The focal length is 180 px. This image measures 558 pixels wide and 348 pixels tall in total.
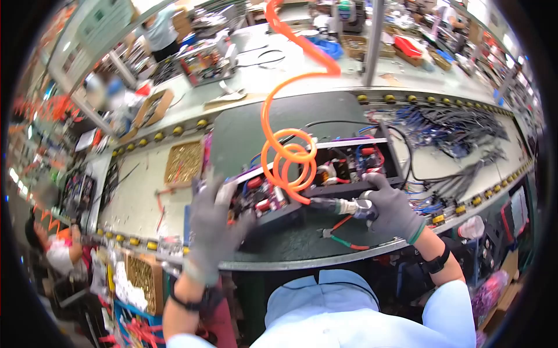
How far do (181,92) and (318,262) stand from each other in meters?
1.080

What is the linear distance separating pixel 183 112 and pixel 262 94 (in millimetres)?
411

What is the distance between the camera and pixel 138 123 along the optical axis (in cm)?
83.0

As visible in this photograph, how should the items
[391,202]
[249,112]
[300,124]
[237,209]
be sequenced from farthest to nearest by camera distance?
1. [249,112]
2. [300,124]
3. [237,209]
4. [391,202]

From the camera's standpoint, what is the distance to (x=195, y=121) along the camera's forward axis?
0.767m

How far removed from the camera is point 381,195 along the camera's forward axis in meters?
0.299

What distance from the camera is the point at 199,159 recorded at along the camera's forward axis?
0.705m

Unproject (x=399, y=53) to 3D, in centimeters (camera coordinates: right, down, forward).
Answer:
(72.3, -68.1, 68.7)

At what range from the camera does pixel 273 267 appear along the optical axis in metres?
0.433

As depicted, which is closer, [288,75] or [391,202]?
[391,202]

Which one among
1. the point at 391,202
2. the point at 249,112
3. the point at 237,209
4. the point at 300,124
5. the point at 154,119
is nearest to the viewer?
the point at 391,202

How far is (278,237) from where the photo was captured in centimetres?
46.1

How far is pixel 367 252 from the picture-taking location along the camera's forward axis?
39.9 centimetres

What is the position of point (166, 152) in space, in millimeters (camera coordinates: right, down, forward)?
(-595, -94, 825)

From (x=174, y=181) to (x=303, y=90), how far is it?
672 millimetres

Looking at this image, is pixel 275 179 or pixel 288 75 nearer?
pixel 275 179

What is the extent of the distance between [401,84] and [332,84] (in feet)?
1.212

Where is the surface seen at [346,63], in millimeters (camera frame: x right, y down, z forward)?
(350, -532, 728)

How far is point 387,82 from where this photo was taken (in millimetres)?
648

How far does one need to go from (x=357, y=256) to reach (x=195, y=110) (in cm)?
88.2

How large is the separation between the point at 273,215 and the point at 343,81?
0.682 m

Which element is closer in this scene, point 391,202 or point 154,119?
point 391,202

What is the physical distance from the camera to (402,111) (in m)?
0.624
